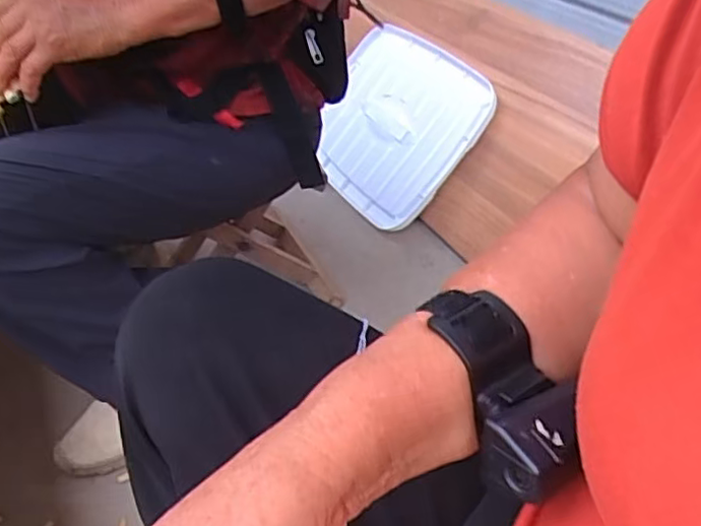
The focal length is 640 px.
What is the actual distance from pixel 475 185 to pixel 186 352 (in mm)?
766

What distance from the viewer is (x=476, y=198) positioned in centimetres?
105.0

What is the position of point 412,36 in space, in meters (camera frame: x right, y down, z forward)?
(0.122, -0.443, 1.252)

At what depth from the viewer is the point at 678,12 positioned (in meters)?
0.233

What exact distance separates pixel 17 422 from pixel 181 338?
1.943 ft

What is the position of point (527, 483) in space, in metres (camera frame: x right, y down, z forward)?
(0.069, 0.086, 0.249)

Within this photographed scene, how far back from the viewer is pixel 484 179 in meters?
1.054

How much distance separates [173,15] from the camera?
562mm

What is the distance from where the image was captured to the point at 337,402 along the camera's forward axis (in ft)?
0.830

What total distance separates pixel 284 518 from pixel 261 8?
496mm

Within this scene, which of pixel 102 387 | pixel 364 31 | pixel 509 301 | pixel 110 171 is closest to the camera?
pixel 509 301

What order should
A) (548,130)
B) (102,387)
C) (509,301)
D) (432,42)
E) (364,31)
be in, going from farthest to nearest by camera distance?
(364,31), (432,42), (548,130), (102,387), (509,301)

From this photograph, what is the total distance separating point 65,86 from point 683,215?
0.785m

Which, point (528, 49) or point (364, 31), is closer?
point (528, 49)

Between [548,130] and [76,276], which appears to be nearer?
[76,276]

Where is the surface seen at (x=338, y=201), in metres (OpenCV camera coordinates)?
(-0.022, -0.115, 1.197)

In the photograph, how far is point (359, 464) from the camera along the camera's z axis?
0.802 feet

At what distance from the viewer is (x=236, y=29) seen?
0.618 metres

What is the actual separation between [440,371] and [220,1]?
1.417 feet

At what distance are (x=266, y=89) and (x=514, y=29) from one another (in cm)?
54.1

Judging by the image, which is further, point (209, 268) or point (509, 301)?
point (209, 268)

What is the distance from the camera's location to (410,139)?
116.5cm

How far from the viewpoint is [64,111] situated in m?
0.823
